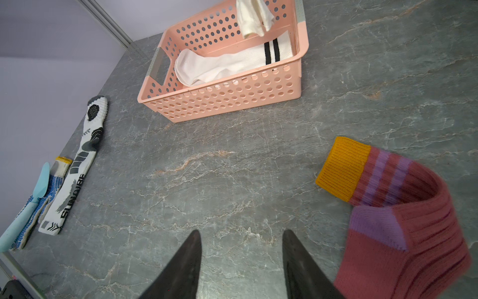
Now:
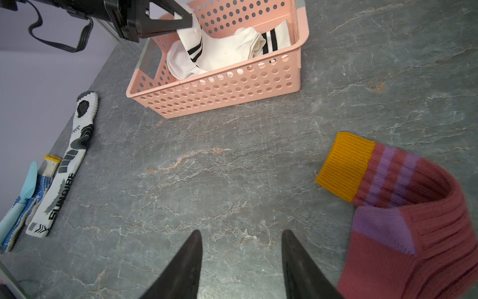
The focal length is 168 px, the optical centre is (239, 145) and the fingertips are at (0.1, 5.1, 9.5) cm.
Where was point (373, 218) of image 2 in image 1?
[368, 217]
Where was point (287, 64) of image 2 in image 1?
[288, 73]
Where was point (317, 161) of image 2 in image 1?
[317, 163]
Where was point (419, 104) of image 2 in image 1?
[412, 110]
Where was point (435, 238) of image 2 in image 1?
[424, 234]
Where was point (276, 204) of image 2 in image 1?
[278, 204]
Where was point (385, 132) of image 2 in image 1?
[380, 137]
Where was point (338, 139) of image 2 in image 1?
[336, 143]
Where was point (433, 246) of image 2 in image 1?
[423, 242]
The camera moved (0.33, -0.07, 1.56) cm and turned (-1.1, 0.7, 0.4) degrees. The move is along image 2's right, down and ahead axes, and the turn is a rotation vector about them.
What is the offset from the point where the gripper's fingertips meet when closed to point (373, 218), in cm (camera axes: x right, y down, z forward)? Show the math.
Match in image 1: (368, 217)
Lens distortion: small
Without the rotation = (368, 217) rotated by (1.1, -0.7, -0.4) degrees = (364, 212)
Parallax in x = 364 - 373 = -9 px, too small to triangulate
Estimated depth ≈ 16.3 cm
Right of the camera ≈ 13.0 cm
Down from the camera ≈ 6.7 cm
From the fingertips = (right, down, depth) - fingertips = (13.0, 6.7, 16.3) - (0.1, 5.1, 9.5) = (12.9, 1.6, 6.8) cm
Would closing now pinch that exact spot? no
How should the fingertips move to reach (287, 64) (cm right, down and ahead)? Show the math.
Match in image 1: (288, 73)
Lens distortion: small
Without the rotation = (288, 73) rotated by (1.1, -0.7, -0.4) degrees = (286, 69)
Parallax in y = 69 - 64 = 5 px, too small to triangulate
Estimated depth ≈ 21.1 cm
Right of the camera ≈ 5.9 cm
Down from the camera ≈ -9.4 cm
From the fingertips = (right, down, depth) - fingertips = (5.9, -9.4, 21.1) - (0.1, 5.1, 9.5) = (5.8, -14.5, 11.6) cm
Would closing now pinch that exact spot? no
